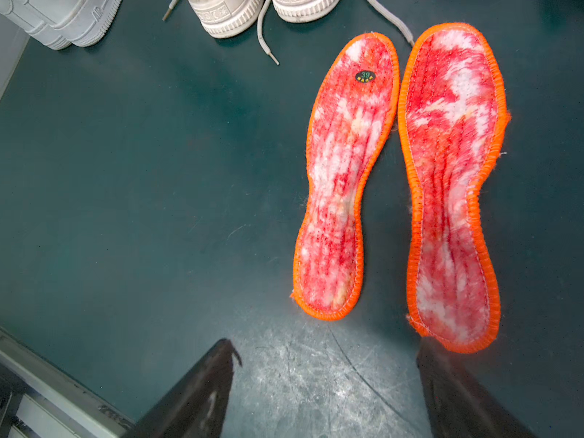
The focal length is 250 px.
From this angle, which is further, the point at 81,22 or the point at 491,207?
the point at 81,22

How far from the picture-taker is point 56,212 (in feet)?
1.210

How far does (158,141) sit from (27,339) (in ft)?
0.886

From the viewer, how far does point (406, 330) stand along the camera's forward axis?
0.171m

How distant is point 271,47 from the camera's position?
0.930 feet

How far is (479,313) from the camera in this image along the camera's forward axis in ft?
0.481

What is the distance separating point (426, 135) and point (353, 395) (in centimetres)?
19.0

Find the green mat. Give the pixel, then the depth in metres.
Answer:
(134,189), 0.317 metres

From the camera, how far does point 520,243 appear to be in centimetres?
15.2

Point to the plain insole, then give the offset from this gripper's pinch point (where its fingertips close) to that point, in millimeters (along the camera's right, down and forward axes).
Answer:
(453, 189), offset (100, -69, 69)

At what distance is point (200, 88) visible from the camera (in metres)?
0.313

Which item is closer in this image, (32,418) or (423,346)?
(423,346)

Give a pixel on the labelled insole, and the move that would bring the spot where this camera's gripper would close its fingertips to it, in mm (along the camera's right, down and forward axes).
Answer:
(334,182), offset (20, -78, 106)

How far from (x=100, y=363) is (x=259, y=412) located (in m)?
0.187

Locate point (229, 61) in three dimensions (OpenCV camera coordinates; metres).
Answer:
(-0.074, -0.178, 0.305)

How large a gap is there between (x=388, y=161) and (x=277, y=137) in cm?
11.3

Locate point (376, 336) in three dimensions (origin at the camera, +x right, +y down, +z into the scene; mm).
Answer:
(64, 82, 178)

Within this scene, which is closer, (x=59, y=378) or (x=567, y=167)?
(x=567, y=167)

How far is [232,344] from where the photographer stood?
0.730 ft

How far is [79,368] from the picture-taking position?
0.288 meters
